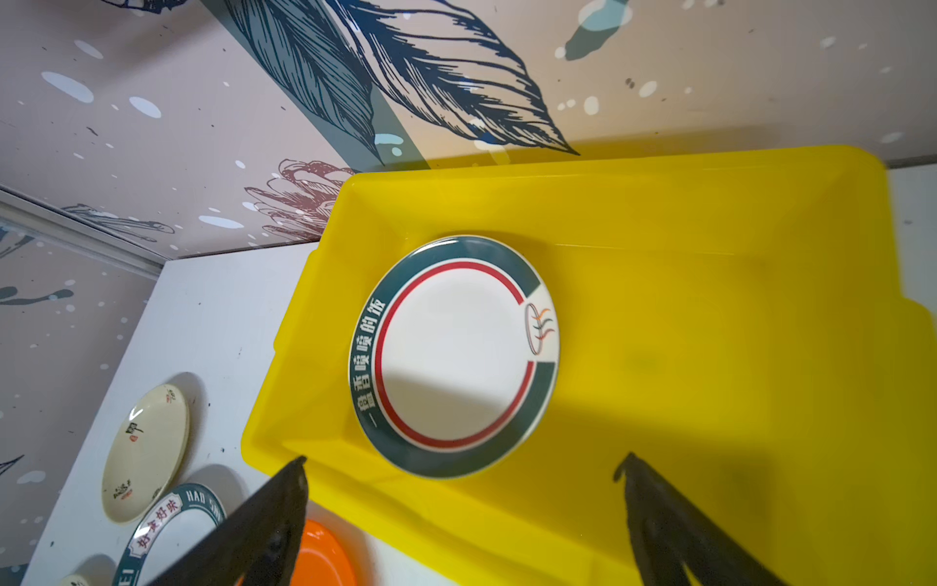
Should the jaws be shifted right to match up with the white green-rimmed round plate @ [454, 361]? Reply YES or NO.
NO.
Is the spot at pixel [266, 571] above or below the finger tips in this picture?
Below.
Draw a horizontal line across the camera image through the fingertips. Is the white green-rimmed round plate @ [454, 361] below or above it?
Above.
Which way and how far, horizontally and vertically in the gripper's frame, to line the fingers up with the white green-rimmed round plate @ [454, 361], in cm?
left: 1.2; down: 9.3
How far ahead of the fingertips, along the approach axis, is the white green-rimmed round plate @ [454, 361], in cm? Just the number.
16.9
